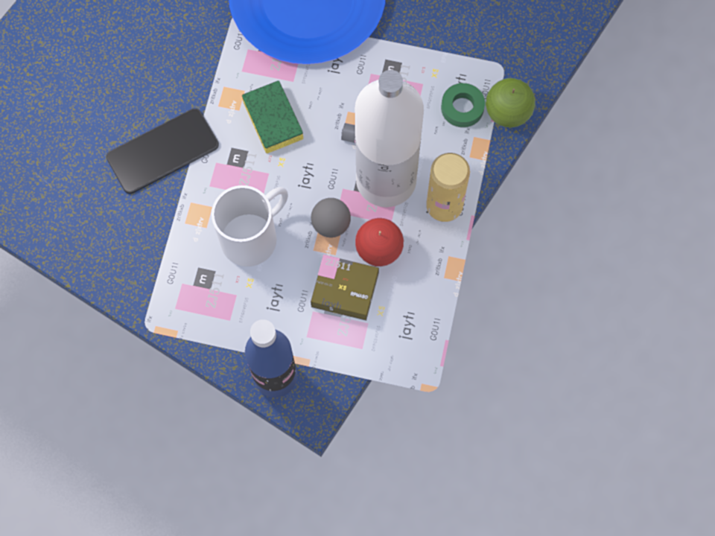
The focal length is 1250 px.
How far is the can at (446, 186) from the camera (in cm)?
172.3
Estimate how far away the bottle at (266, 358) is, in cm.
157.6
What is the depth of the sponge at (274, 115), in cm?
181.5
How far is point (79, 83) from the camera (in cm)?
186.0
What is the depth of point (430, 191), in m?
1.713
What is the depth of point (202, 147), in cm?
181.6
